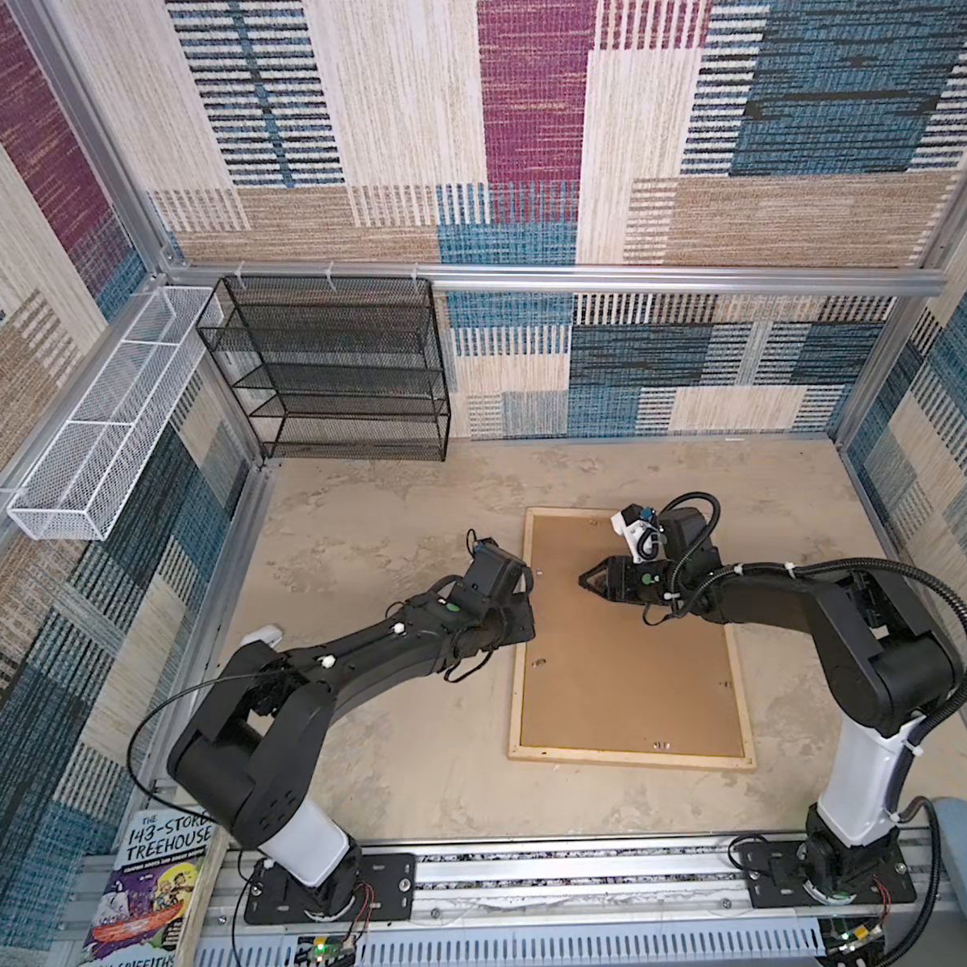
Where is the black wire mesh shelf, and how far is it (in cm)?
(319, 367), 112.5 cm
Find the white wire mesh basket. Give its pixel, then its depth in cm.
(80, 485), 71.4 cm
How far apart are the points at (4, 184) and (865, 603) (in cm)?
100.8
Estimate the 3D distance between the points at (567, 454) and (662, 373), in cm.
23.9
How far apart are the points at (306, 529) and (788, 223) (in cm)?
94.6
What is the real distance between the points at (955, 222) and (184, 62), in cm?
107.3
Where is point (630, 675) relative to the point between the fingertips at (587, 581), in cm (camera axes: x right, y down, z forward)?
5.8, 13.0, -6.9
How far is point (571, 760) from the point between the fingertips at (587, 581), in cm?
26.6
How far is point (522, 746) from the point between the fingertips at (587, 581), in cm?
26.8
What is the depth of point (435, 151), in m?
0.837
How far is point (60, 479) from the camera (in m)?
0.709
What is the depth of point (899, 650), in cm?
52.6
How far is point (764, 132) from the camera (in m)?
0.829
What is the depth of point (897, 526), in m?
1.107
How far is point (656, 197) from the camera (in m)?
0.897
